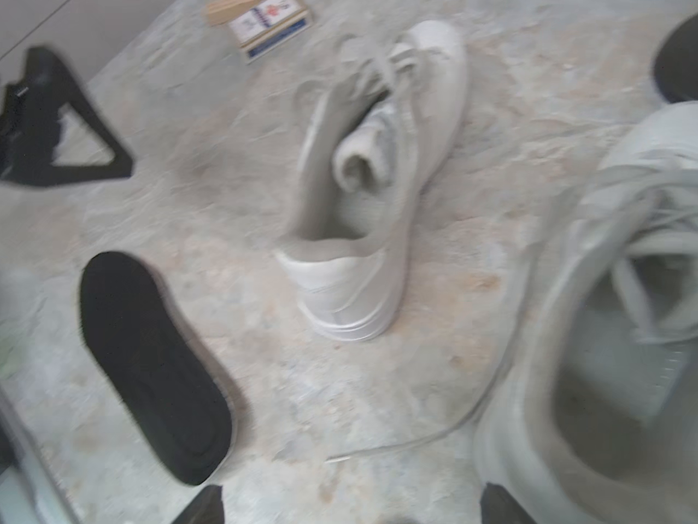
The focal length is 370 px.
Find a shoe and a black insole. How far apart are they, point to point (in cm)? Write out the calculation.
Shoe: pixel (638, 327), depth: about 16.1 cm
Black insole: pixel (168, 390), depth: about 29.6 cm
Gap across the image: about 27.9 cm
Depth gap = 29.6 - 16.1 = 13.5 cm
Distance = sqrt(gap across the image^2 + depth gap^2) = sqrt(27.9^2 + 13.5^2) = 31.0 cm
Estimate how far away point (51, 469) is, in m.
0.298
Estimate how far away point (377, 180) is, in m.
0.243
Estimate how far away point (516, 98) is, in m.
0.343
